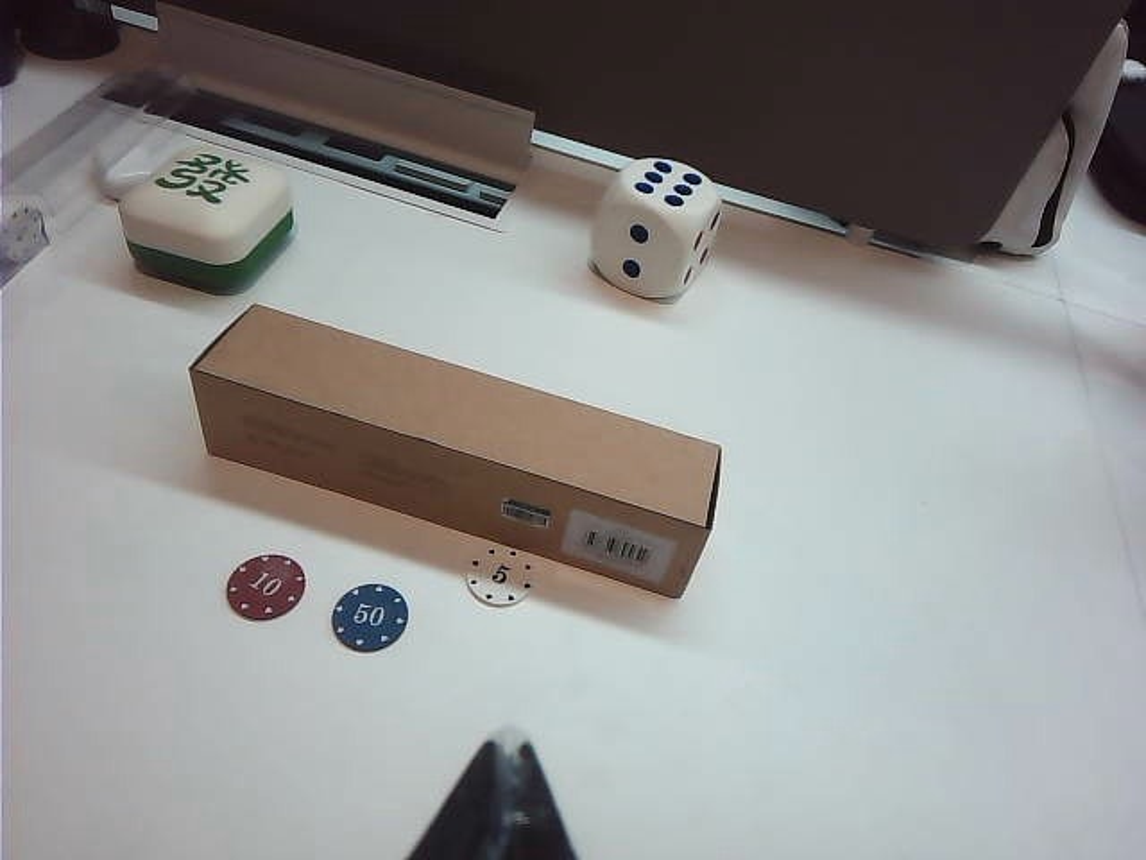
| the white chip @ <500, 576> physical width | 35 mm |
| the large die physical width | 98 mm |
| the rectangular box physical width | 91 mm |
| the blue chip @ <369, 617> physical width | 39 mm |
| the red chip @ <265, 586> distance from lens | 432 mm |
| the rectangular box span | 292 mm |
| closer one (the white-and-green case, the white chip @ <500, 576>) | the white chip |
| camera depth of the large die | 618 mm |
